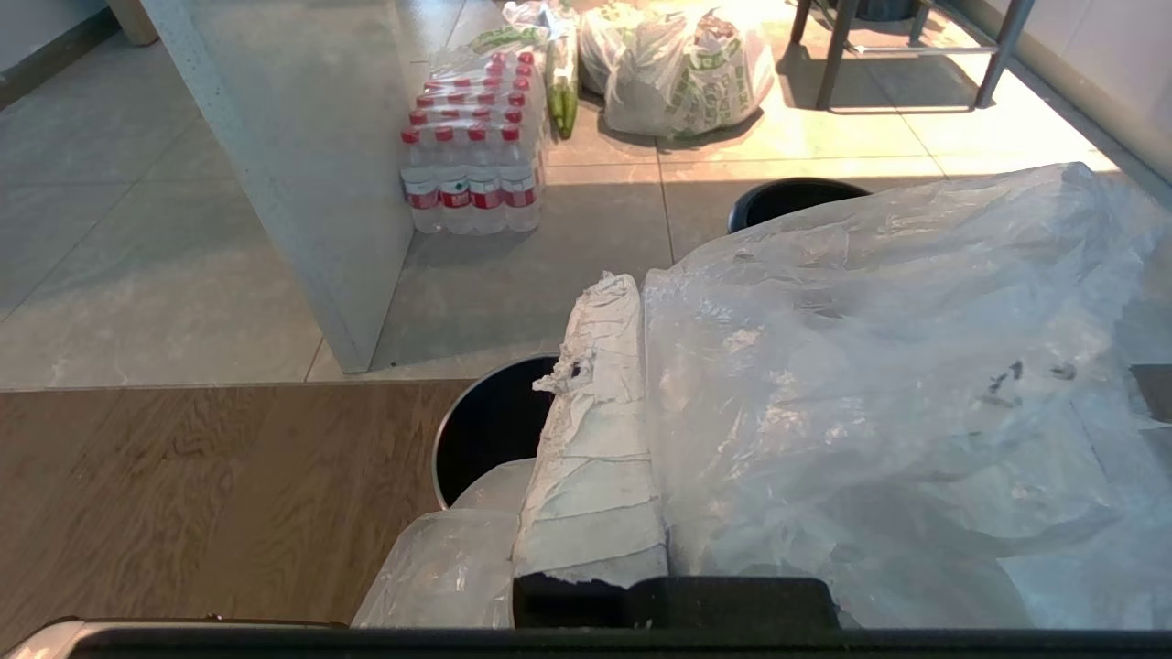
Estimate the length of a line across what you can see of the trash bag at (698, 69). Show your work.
True span ~ 45.9 cm
Edges: (585, 69), (773, 69)
Span in the image = 773 - 585 = 188 px
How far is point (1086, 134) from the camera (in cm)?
140.1
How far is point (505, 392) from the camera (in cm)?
58.2
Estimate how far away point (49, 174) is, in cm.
142.9
